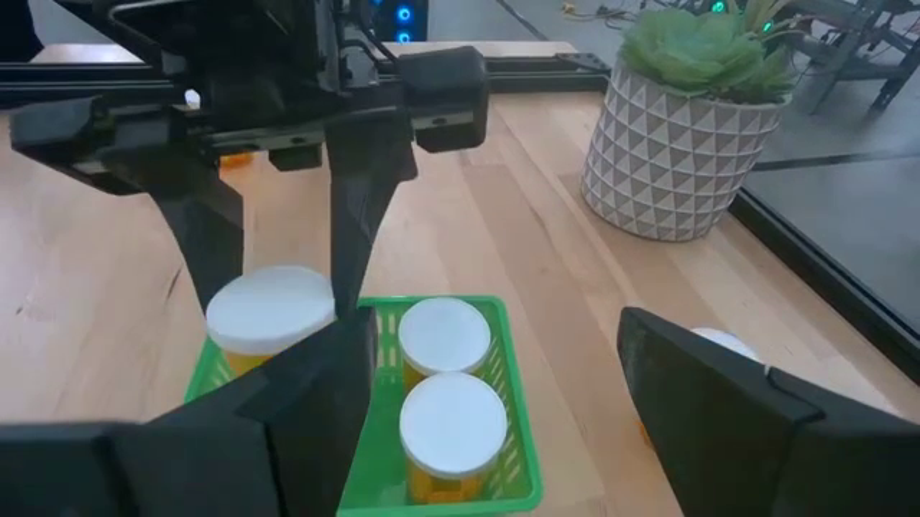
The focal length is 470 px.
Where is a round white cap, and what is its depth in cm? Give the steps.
Pixel: (452, 417)
Edge pixels: (400, 425), (506, 425)
Size in pixels = 506 - 400 = 106 px
Actual size ≈ 4.3 cm
Depth = focal length · actual size / size in pixels = 470 · 4.3 / 106 = 19.1 cm
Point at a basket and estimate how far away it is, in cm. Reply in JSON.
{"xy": [375, 496], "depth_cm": 23.1}
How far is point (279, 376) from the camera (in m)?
0.069
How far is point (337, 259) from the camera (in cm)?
17.8
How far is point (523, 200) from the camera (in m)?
0.430
